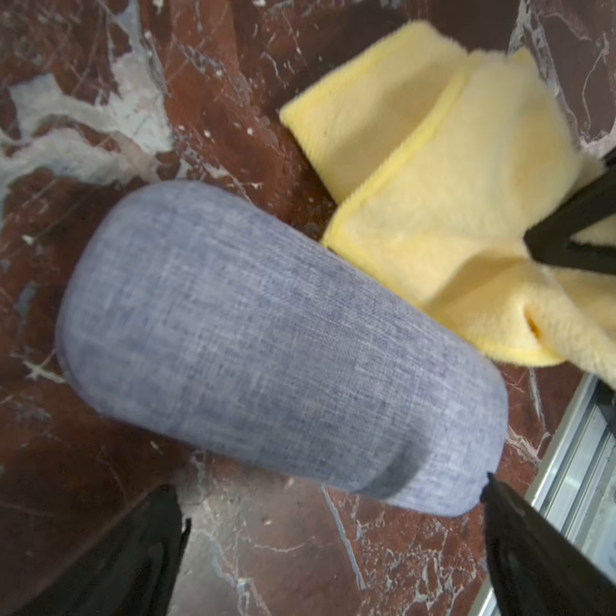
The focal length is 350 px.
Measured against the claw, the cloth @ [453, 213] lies right.
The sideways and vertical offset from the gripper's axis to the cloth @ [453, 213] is 4.2 centimeters to the right and 6.1 centimeters up.
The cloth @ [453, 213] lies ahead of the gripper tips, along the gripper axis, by 5.7 centimeters.
